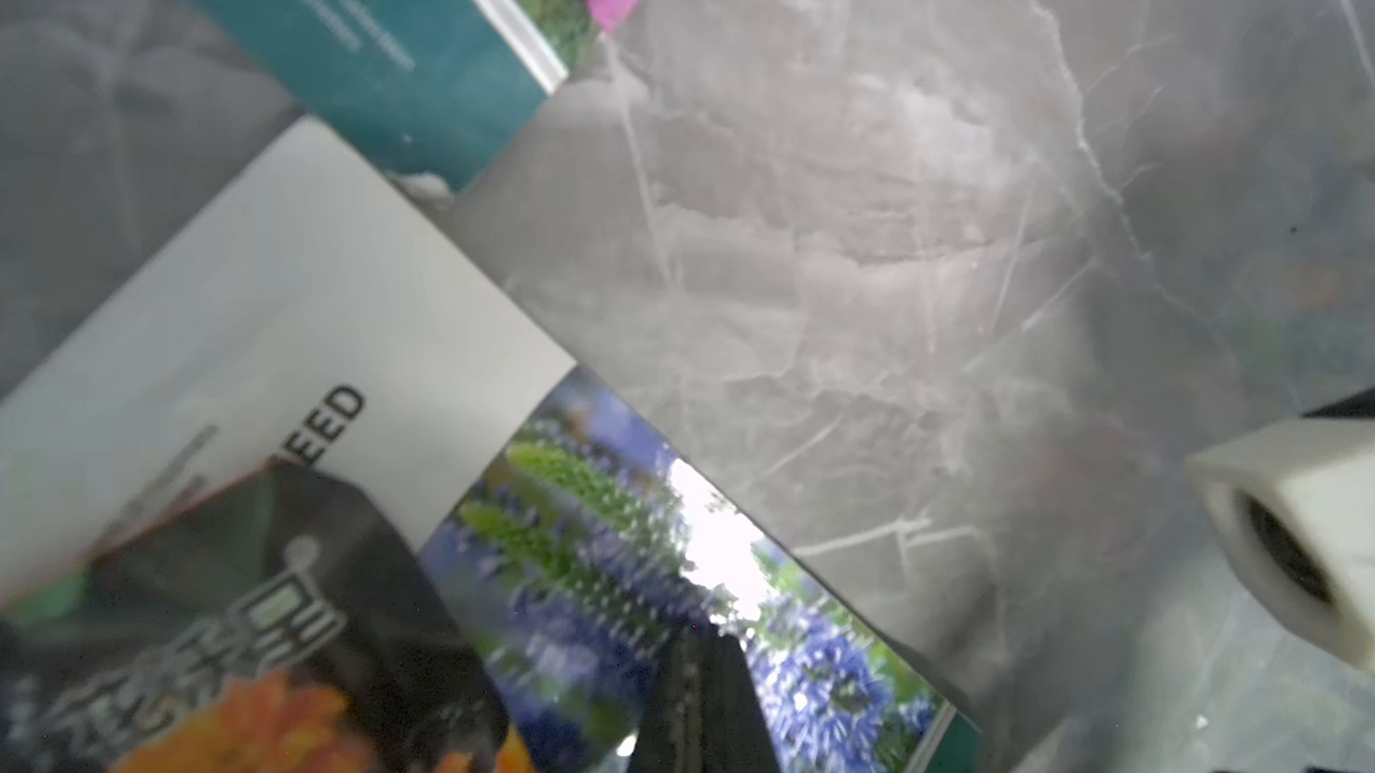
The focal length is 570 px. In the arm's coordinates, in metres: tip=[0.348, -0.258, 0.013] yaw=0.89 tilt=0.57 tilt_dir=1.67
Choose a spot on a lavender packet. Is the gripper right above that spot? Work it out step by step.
Lavender packet: at (596, 577)
Where the gripper would land: (710, 659)
Offset right in the picture ≈ -0.020 m
Offset up in the picture ≈ 0.020 m
Picture right, in the arm's axes = (cos(yaw), sin(yaw)) = (cos(0.89), sin(0.89)) = (0.629, 0.777)
Picture up, in the arm's axes = (-sin(yaw), cos(yaw)) = (-0.777, 0.629)
Move = offset right * picture right + offset up * picture up = -0.020 * (0.629, 0.777) + 0.020 * (-0.777, 0.629) = (-0.028, -0.003) m
New position = tip + move = (0.348, -0.258) + (-0.028, -0.003) = (0.320, -0.261) m
Distance to move = sqrt((-0.028)^2 + (-0.003)^2) = 0.028 m
Lined up (within 0.02 m)? 0.028 >= 0.02, so no
